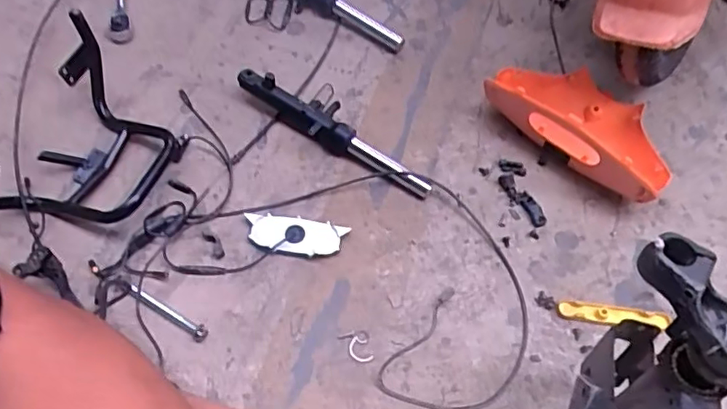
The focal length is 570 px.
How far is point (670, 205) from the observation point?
0.92 m

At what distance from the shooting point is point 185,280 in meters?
0.82

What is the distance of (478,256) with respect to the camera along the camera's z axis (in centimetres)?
87.0

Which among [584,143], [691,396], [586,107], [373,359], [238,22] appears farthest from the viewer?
[238,22]

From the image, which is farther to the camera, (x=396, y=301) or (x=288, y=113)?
(x=288, y=113)

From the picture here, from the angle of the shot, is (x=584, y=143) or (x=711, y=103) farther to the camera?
(x=711, y=103)

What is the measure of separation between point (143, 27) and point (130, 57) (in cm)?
6.2

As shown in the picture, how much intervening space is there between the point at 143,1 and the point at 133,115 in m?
0.29

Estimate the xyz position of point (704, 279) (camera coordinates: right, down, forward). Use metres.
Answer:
(0.262, 0.058, 0.448)

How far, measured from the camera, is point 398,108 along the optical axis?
1042mm

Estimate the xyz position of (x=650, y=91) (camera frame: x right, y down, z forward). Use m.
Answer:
(0.511, -0.201, 1.038)

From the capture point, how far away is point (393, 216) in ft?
2.96

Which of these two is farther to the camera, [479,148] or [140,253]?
[479,148]

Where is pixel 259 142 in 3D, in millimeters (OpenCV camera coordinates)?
(-174, -104, 952)

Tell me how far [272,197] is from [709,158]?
28.56 inches

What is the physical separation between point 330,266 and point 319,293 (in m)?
0.04

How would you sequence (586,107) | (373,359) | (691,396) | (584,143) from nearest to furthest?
(691,396), (373,359), (584,143), (586,107)

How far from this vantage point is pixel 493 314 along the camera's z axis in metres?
0.82

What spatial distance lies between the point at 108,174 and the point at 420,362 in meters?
0.57

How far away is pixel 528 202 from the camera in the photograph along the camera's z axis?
0.91 metres

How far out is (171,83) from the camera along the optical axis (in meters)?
1.01

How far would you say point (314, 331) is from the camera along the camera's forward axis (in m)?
0.79

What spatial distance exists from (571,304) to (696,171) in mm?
349
